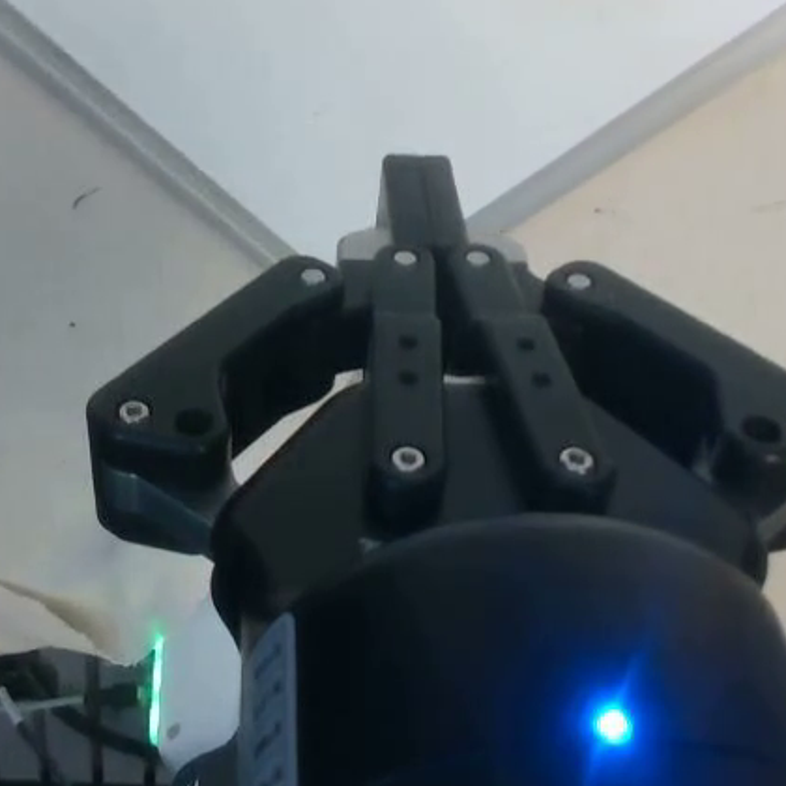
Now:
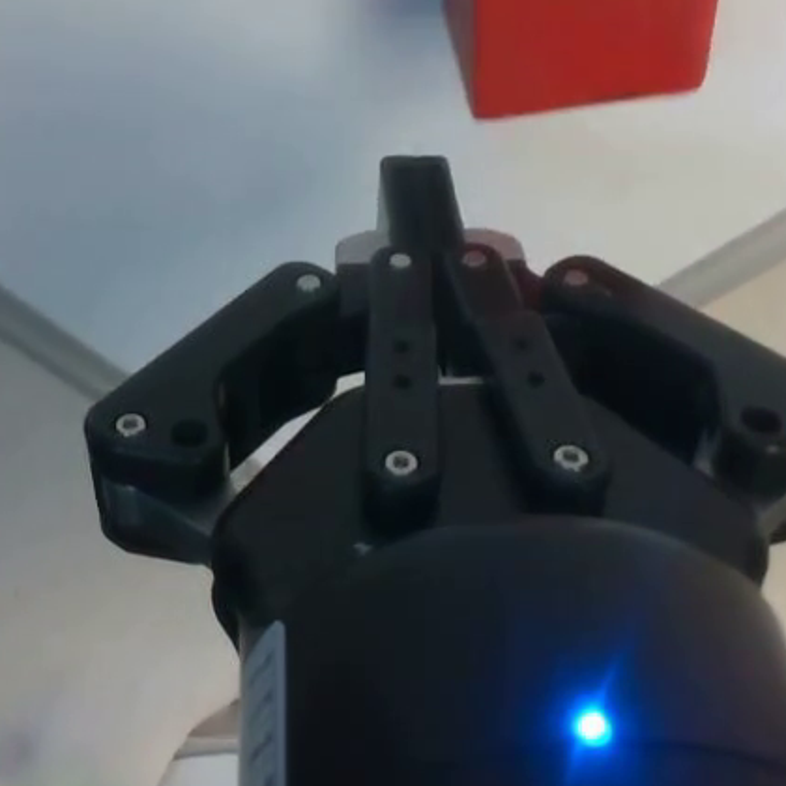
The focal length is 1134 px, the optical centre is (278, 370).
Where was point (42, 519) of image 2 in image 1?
[137, 325]
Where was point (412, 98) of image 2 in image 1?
out of view
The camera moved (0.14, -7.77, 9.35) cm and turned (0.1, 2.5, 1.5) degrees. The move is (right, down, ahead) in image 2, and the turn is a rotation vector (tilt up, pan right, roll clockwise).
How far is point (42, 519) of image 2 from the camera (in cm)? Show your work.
In image 1: (137, 325)
Lens distortion: small
Corrected for the turn = (137, 325) rotated by (-0.1, -2.5, -1.5) degrees = (85, 331)
Disparity in y = 331 − 519 = -188 px
Pixels from centre = 331 − 370 = -39 px
Depth = (focal length × move down − pixels from centre × move ahead) / disparity = (1134 × (-7.77) − (-39) × 9.35) / (-188) = (-8811.18 − (-364.65)) / (-188) = -8446.53 / (-188) = 44.9 cm
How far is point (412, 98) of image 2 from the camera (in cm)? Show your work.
In image 1: out of view, so can't triangulate
Estimated depth ≈ 30.8 cm
